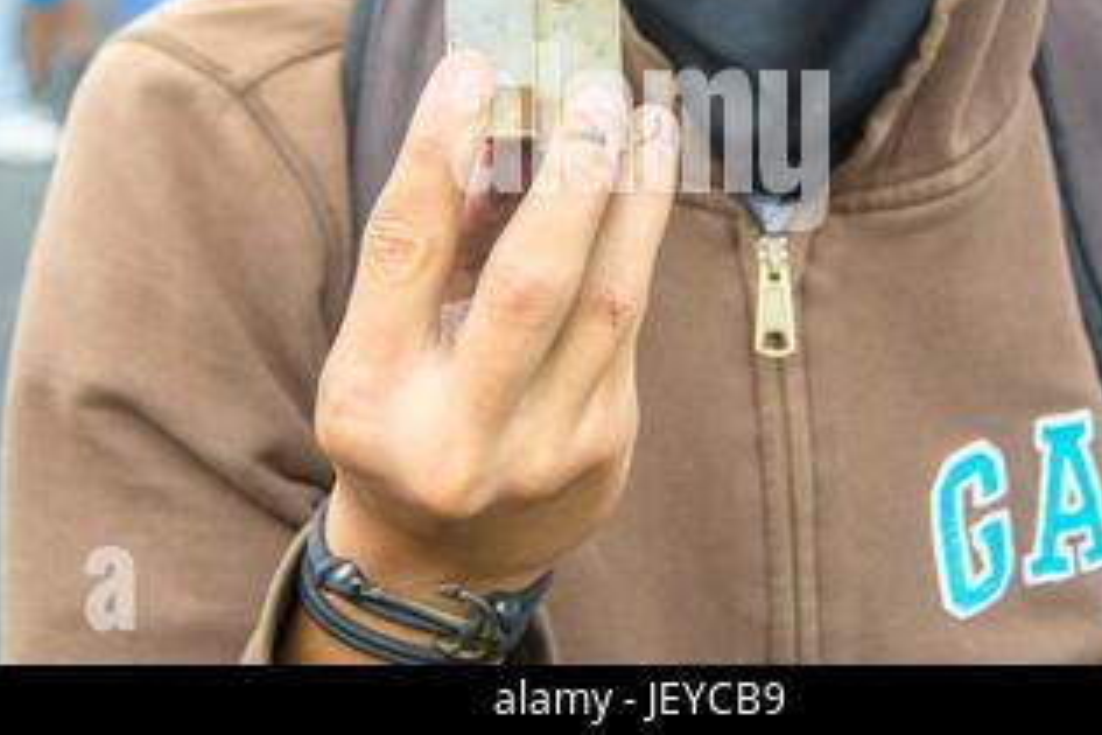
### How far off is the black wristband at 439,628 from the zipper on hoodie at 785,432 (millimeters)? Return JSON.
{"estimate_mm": 149}

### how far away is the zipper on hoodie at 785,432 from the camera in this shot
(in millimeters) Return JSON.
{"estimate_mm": 978}

